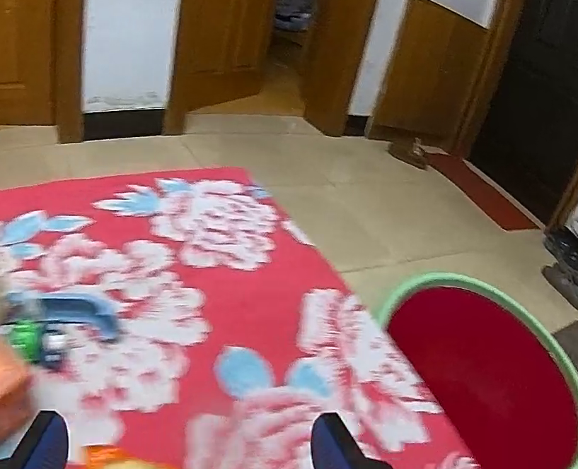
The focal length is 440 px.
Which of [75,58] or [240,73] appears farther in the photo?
[240,73]

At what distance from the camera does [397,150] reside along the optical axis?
7.583ft

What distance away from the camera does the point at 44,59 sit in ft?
4.93

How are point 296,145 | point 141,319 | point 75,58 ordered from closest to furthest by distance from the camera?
point 141,319 < point 75,58 < point 296,145

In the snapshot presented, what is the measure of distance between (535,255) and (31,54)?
2.44 m

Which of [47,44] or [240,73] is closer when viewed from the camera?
[47,44]

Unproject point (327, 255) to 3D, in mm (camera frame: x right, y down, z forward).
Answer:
(123, 63, 1369)

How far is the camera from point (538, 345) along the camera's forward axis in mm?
404

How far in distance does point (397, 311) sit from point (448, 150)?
2623 millimetres

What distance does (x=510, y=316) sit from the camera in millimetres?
424

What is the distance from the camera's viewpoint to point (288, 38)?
3.49m

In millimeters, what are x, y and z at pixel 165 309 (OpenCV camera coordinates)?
(-80, 48, 270)

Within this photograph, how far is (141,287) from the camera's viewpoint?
279 mm

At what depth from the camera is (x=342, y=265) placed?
1349mm

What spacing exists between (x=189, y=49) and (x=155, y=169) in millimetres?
553

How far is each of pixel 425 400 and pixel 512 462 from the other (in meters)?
0.25

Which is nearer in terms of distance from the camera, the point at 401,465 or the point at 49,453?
the point at 49,453

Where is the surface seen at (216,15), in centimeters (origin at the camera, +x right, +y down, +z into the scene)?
(-29.6, -109.4, 194.5)

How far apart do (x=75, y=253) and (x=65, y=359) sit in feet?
0.33

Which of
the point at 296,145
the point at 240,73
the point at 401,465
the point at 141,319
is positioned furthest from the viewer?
the point at 240,73

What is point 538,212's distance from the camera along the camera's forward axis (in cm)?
235.6

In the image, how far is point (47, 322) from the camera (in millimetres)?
221

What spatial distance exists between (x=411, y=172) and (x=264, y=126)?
2.578ft
